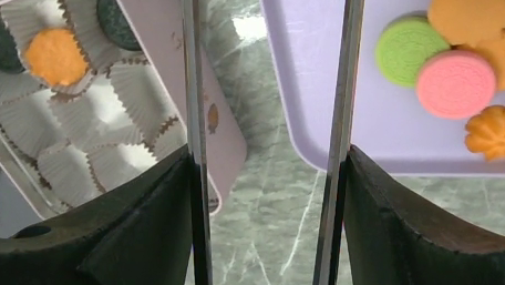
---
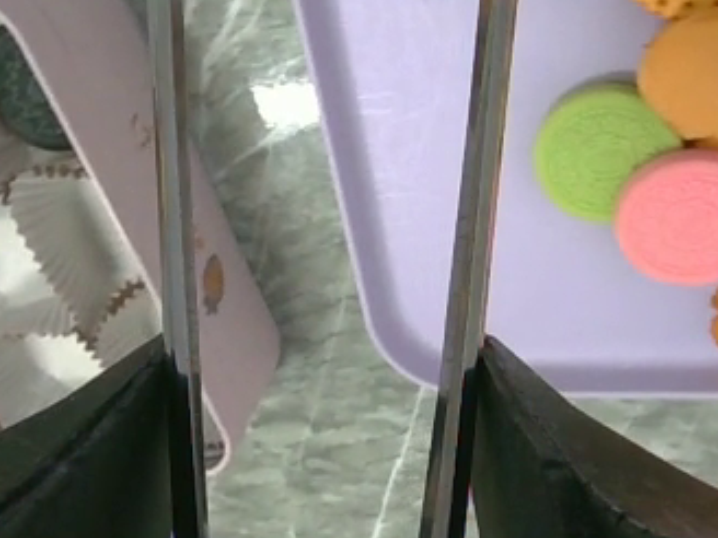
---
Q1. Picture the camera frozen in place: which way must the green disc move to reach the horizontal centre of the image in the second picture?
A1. Left.

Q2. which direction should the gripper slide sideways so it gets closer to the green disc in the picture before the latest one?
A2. Right.

